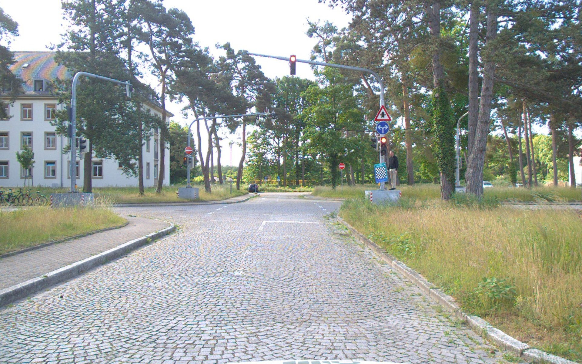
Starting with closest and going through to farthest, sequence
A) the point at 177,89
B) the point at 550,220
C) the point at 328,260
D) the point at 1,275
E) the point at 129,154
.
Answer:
the point at 1,275, the point at 550,220, the point at 328,260, the point at 129,154, the point at 177,89

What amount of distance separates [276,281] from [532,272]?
3.66 meters

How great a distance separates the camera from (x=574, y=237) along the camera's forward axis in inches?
318

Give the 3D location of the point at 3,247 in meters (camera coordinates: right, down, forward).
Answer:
(-6.18, 1.37, 10.34)

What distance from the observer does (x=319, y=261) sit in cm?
982

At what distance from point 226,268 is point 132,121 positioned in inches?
1260

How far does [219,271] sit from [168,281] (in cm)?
103

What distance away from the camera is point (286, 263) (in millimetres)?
9362

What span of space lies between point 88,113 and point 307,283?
31452 mm

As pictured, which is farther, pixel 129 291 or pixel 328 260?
pixel 328 260

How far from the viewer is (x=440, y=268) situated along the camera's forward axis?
26.1 ft

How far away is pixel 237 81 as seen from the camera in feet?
229

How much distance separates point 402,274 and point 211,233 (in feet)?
26.2

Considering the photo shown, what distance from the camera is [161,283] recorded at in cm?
773

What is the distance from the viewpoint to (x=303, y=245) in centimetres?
1222

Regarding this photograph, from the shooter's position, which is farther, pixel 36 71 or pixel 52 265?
pixel 36 71

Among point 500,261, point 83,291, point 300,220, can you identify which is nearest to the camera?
point 500,261

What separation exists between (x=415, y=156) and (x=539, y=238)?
35149mm

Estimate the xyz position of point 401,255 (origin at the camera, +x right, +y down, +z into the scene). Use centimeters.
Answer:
(221, 152, 1023)

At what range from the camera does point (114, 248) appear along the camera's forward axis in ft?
37.4

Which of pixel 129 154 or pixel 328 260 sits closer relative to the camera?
pixel 328 260

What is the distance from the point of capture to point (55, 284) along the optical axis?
26.6ft

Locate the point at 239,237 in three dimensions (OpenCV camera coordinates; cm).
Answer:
(-158, 157, 1374)
